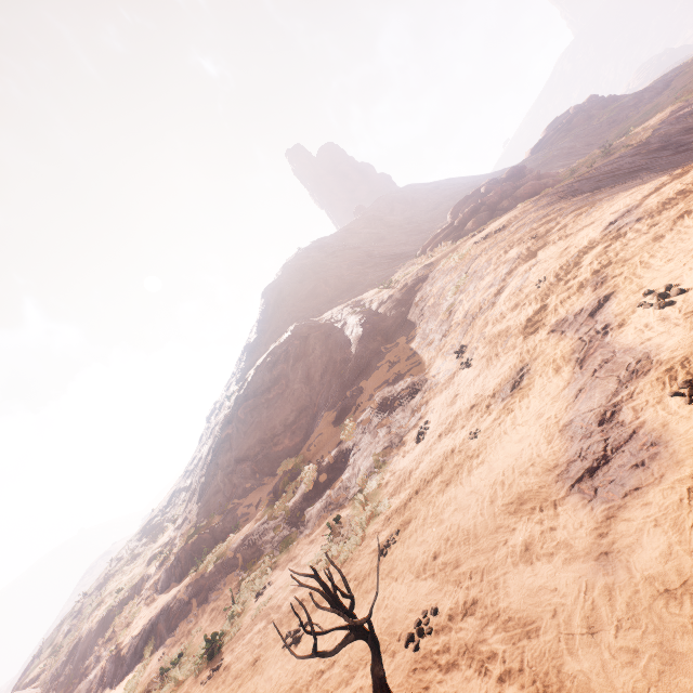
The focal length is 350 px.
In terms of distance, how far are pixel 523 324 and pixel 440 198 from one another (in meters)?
64.5

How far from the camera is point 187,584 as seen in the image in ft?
55.2

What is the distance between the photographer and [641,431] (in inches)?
180

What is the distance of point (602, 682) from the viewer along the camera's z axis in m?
2.83

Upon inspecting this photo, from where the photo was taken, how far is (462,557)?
5.51 metres

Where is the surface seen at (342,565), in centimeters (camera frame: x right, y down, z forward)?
(-10, 572, 903)

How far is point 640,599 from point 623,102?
210 ft

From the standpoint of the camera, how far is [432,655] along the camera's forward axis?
4.38 m

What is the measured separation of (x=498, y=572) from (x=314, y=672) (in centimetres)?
390

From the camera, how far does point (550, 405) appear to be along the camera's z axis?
21.8 feet

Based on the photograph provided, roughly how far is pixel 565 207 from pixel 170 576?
2756 centimetres

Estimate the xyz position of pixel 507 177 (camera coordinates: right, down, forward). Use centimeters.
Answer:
(1478, -1557, 3184)

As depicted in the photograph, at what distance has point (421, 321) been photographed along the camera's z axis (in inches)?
681

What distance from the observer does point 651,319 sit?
6.05 metres

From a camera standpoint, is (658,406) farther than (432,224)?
No

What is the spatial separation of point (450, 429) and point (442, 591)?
5040 millimetres

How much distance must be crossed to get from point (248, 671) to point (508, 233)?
57.5 feet

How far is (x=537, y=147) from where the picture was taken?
5650 centimetres

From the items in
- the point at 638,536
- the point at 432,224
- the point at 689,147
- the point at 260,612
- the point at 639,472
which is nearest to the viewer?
the point at 638,536

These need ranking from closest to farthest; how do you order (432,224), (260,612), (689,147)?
1. (260,612)
2. (689,147)
3. (432,224)

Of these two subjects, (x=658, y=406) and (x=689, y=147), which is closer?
(x=658, y=406)

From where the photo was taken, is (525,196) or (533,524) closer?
(533,524)

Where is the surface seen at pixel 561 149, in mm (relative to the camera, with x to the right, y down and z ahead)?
(27953, -25559, 45062)
